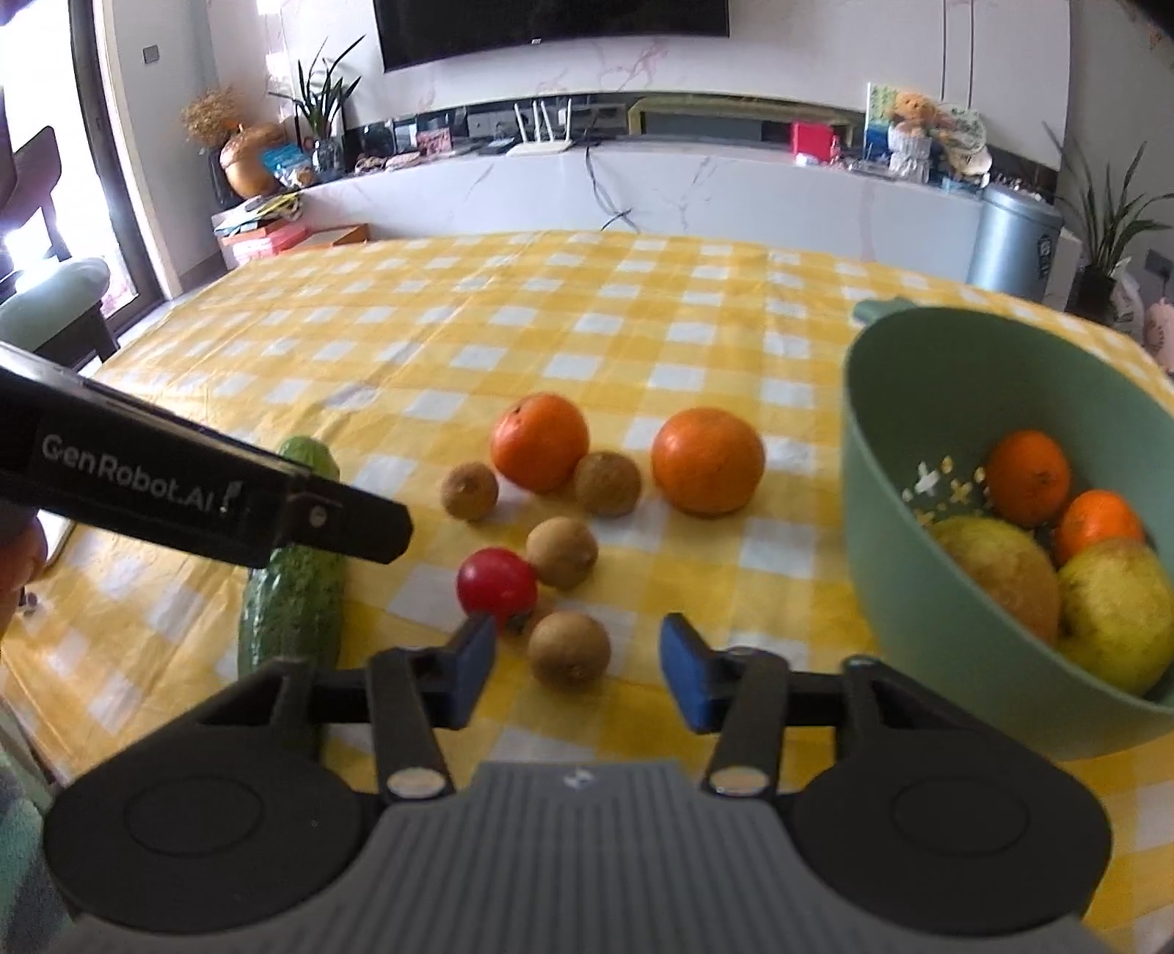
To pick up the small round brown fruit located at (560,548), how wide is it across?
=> 1.0 inches
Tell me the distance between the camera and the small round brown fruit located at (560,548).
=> 7.7 inches
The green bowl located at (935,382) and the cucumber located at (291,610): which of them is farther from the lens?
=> the green bowl
